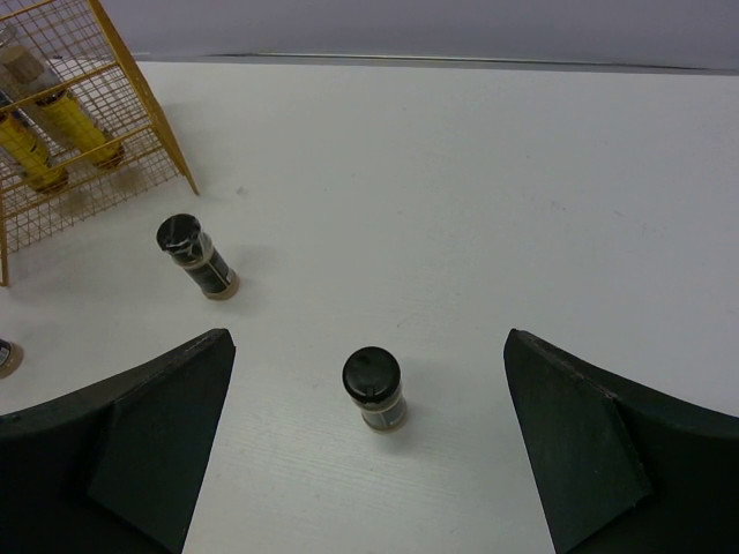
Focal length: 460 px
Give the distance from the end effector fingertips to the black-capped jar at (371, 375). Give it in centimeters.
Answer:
17.4 cm
